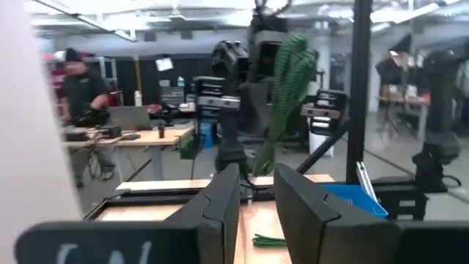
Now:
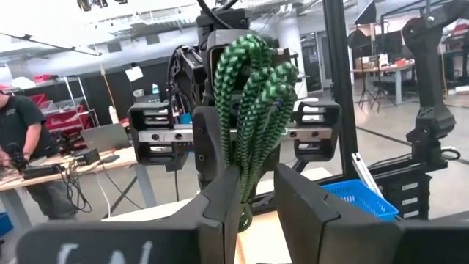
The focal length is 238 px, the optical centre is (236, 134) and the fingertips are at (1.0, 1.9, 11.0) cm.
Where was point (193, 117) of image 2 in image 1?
[241, 90]
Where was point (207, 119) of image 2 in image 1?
[251, 91]
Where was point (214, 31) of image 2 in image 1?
[262, 31]
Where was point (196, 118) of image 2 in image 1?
[243, 90]
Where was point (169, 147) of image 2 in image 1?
[214, 113]
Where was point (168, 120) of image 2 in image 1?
[220, 92]
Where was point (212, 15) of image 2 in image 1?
[261, 19]
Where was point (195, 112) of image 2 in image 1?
[242, 86]
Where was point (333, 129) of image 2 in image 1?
[340, 113]
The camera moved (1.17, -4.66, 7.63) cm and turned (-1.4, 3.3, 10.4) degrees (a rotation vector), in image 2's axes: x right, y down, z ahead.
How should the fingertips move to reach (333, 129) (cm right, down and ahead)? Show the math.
In image 1: (340, 113)
Lens distortion: small
Corrected for the turn = (340, 113) rotated by (1.4, -3.3, -10.4) degrees = (319, 91)
Shift in y = 91 - 129 = -38 px
Pixels from centre = 91 - 134 = -43 px
Depth = (focal length * move down - pixels from centre * move ahead) / shift = (238 * (-4.66) - (-43) * 7.63) / (-38) = (-1109.08 - (-328.09)) / (-38) = -780.99 / (-38) = 20.6 cm
Right of the camera = (x - centre x) * depth / focal length = (333 - 236) * 20.6 / 238 = 8.4 cm
Down from the camera = (y - centre y) * depth / focal length = (129 - 134) * 20.6 / 238 = -0.4 cm
Offset = (right, down, depth) - fingertips = (8.4, -0.4, 20.6) - (1.0, 1.9, 11.0) = (7.4, -2.3, 9.6) cm
Would closing now pinch that exact spot? no
